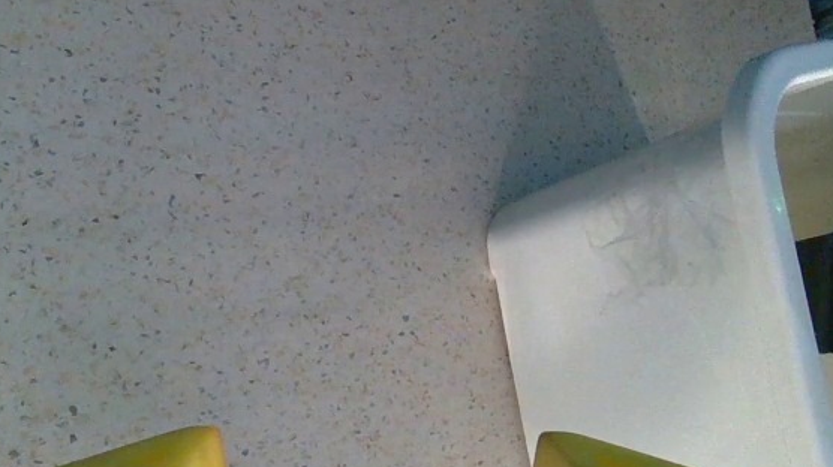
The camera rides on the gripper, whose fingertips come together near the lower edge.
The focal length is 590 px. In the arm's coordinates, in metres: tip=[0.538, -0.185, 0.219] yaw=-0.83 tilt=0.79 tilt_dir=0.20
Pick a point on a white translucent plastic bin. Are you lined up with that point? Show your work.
White translucent plastic bin: pixel (661, 339)
Spot straight below the gripper: (178, 391)
Gap right in the picture: about 0.174 m
Gap up in the picture: about 0.024 m
Picture right, in the arm's axes = (cos(yaw), sin(yaw)) = (cos(-0.83), sin(-0.83)) = (0.675, -0.738)
Picture up, in the arm's axes = (-sin(yaw), cos(yaw)) = (0.738, 0.675)
Move = gap right * picture right + gap up * picture up = 0.174 * (0.675, -0.738) + 0.024 * (0.738, 0.675) = (0.135, -0.112) m
Target = tip + move = (0.538, -0.185) + (0.135, -0.112) = (0.673, -0.297) m
Length of the move = sqrt(0.135^2 + (-0.112)^2) = 0.175 m
Lined up (within 0.02 m)? 0.175 >= 0.02, so no
